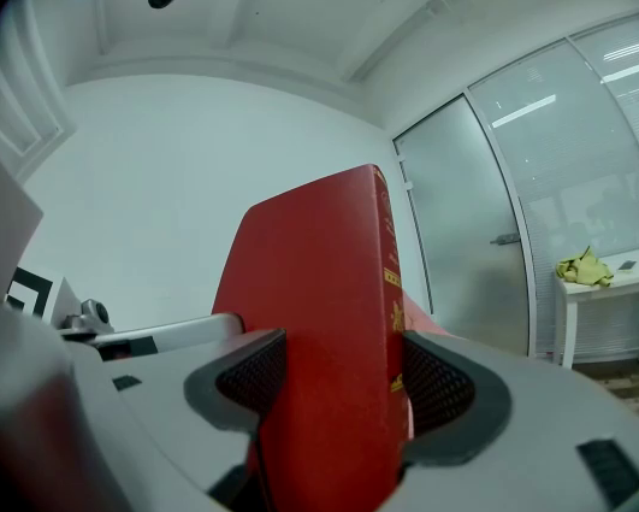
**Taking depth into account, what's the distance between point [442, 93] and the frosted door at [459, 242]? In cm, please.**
around 143.1 cm

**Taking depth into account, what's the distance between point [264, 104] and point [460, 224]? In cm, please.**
around 185.8 cm

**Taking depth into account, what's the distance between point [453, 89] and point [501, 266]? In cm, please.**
around 161.4 cm

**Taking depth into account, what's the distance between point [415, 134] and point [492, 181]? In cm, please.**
around 92.7 cm

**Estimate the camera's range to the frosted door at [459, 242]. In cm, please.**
around 126.6 cm

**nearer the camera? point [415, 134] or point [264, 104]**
point [264, 104]

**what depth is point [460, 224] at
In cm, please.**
around 123.5 cm

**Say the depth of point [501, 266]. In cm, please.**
around 96.9 cm

